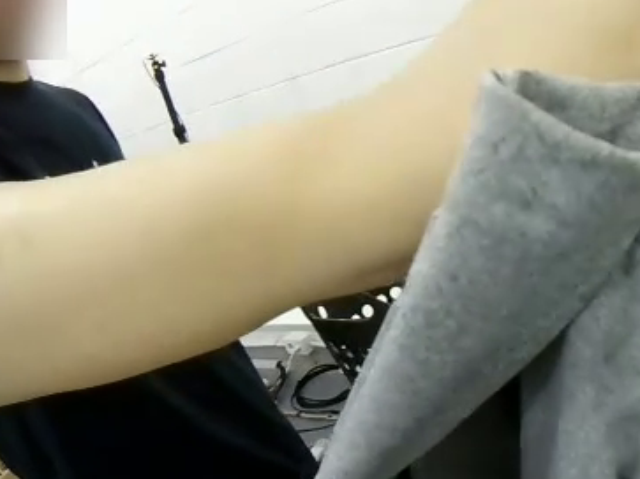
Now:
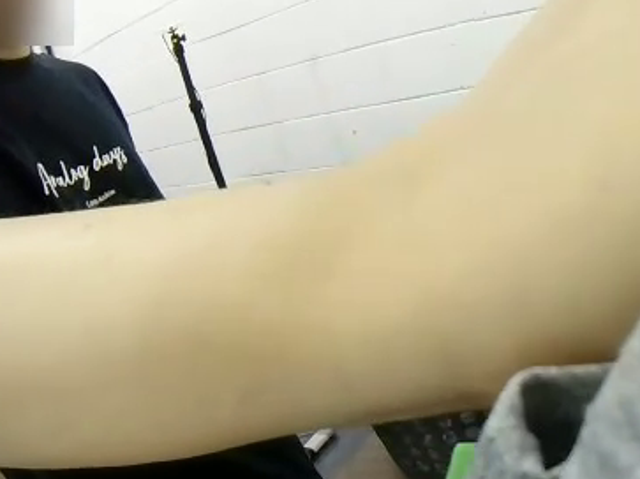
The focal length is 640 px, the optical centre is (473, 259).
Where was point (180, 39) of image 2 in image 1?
[161, 65]
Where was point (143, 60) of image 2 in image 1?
[126, 87]
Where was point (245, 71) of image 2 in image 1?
[227, 93]
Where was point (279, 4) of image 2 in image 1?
[257, 26]
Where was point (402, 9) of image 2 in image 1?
[377, 25]
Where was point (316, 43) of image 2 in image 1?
[295, 62]
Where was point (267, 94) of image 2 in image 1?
[249, 115]
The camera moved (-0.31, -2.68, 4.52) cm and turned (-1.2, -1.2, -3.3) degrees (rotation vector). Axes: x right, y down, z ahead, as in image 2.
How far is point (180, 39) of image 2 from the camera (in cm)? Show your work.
Match in image 1: (161, 65)
Lens distortion: too large to triangulate
Estimated depth ~ 170.4 cm
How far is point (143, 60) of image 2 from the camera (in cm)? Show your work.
Match in image 1: (126, 87)
Lens distortion: too large to triangulate
Estimated depth ~ 219.1 cm
